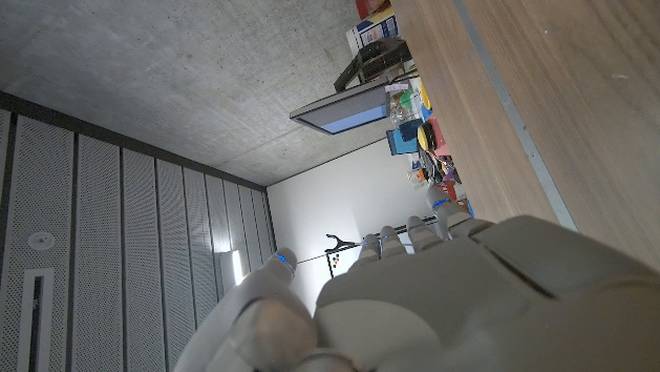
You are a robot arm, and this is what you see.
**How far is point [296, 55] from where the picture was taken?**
The camera is separated from point [296, 55] by 126.6 cm.

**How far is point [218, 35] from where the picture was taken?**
The camera is separated from point [218, 35] by 106.3 cm.

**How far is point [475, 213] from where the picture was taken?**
The camera is separated from point [475, 213] by 44.4 cm.

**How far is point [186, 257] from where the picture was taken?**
The camera is separated from point [186, 257] by 157.8 cm.

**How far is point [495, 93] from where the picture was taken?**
The camera is separated from point [495, 93] by 25.5 cm.

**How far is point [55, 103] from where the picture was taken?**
The camera is separated from point [55, 103] by 114.5 cm.

